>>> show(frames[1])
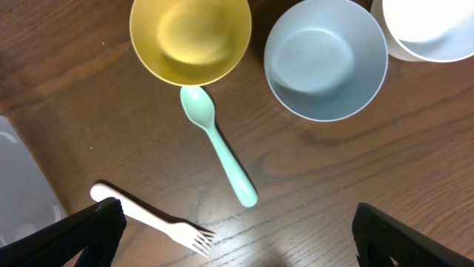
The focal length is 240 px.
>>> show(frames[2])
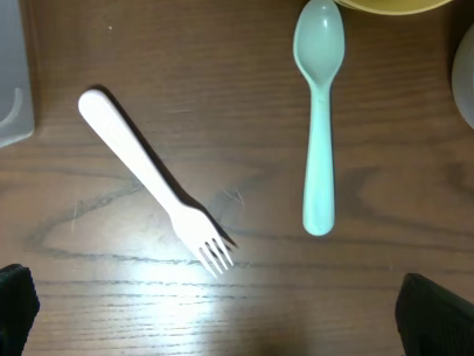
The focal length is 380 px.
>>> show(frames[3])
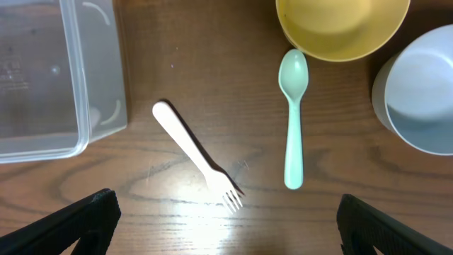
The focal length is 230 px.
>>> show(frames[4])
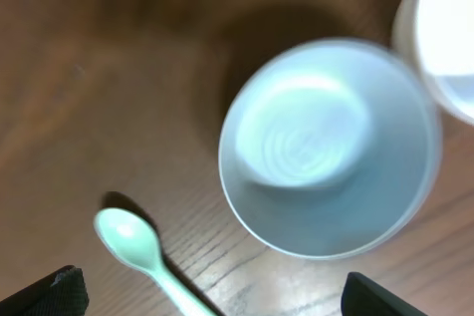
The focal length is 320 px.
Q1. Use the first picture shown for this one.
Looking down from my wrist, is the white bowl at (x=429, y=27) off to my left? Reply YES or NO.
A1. NO

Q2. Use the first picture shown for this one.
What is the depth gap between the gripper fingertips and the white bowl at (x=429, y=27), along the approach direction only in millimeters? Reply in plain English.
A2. Along the tool axis, the white bowl at (x=429, y=27) sits beyond the tool tip by 226mm.

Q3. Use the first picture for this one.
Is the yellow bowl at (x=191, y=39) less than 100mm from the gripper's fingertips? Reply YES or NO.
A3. NO

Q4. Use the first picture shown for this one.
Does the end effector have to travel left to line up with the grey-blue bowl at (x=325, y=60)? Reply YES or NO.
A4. NO

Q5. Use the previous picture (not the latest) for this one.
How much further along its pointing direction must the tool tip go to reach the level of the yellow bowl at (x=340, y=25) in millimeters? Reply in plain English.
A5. The approach depth from the fingertips to the yellow bowl at (x=340, y=25) is about 205mm.

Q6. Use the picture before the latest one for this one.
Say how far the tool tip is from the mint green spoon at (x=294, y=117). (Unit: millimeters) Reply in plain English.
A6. The mint green spoon at (x=294, y=117) lies roughly 192mm from the fingertips.

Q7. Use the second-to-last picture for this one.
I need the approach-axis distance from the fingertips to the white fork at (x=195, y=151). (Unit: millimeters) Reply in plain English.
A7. The remaining forward travel before the fingers are even with the white fork at (x=195, y=151) is 169mm.

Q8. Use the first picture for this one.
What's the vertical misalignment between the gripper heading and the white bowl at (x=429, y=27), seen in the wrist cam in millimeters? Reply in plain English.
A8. From the hand camera's perspective, the white bowl at (x=429, y=27) is offset from the gripper centerline by 68mm up.

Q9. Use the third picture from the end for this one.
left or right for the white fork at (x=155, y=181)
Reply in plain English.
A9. The white fork at (x=155, y=181) is positioned to the gripper's left.

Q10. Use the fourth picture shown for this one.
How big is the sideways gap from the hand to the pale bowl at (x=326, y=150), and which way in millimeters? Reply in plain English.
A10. Seen from the wrist camera, the pale bowl at (x=326, y=150) is offset from the fingertips by 79mm right.

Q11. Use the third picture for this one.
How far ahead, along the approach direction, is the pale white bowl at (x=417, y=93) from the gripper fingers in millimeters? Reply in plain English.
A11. Measured along the approach axis, the fingertips are short of the pale white bowl at (x=417, y=93) by 177mm.

